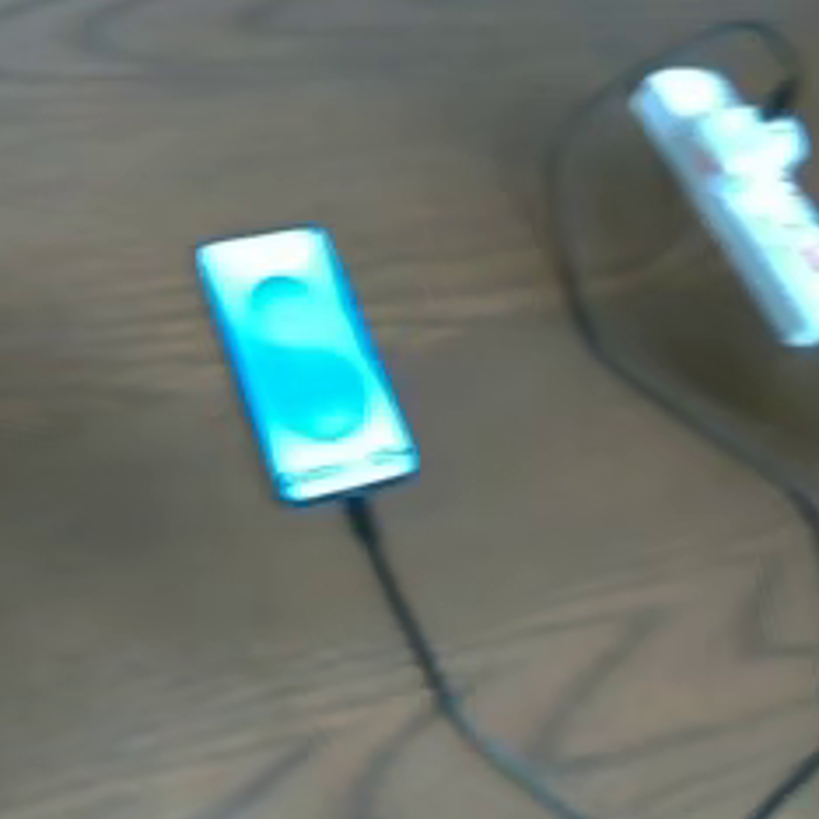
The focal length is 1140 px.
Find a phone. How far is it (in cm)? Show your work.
Pixel: (281, 299)
Edges: (240, 384), (369, 338)
Apparent size = sqrt((369 - 240)^2 + (384 - 338)^2) = 137 px
True size ≈ 7.5 cm
Depth = focal length * true size / apparent size = 1140 * 7.5 / 137 = 62.4 cm
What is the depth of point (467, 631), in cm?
55.4
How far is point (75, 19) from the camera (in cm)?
68.4
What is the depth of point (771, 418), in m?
0.666
